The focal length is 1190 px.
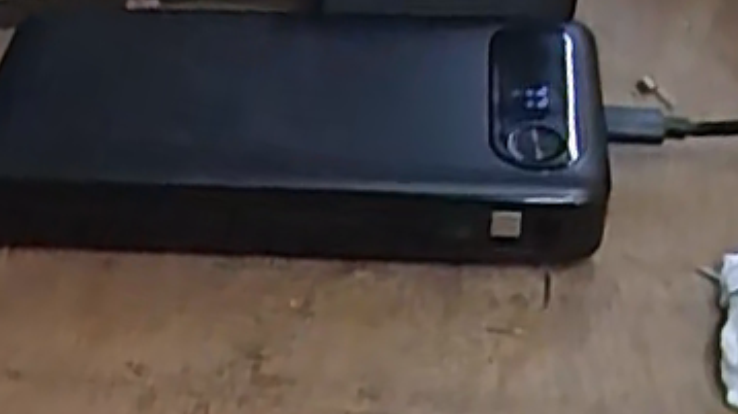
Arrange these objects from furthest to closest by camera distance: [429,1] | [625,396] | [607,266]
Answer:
[429,1]
[607,266]
[625,396]

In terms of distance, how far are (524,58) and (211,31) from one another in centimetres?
8.9

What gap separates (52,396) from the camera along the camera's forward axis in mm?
254

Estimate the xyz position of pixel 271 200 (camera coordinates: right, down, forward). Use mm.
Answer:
(-22, -1, 269)

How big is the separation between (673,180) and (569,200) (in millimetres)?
46

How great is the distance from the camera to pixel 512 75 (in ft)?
0.935

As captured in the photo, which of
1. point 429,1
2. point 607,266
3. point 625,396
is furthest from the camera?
point 429,1

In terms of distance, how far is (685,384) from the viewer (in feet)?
0.842

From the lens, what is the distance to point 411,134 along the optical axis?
27.6 cm

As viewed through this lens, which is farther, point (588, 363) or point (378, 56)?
point (378, 56)

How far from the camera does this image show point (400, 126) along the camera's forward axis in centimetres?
27.9

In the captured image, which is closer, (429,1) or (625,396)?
(625,396)

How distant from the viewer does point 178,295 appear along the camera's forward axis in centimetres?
27.6

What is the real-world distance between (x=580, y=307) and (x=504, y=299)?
0.018 meters

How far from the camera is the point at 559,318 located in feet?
0.893

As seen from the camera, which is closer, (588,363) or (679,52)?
(588,363)

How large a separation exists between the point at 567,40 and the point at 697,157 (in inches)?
1.75

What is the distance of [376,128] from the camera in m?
0.277

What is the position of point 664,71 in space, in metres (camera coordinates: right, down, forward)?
(0.082, -0.038, 0.327)

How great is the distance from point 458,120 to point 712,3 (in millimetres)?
125

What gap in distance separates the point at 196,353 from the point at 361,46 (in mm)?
93

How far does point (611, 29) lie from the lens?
0.340 meters

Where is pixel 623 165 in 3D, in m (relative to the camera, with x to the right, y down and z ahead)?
(0.064, -0.010, 0.297)
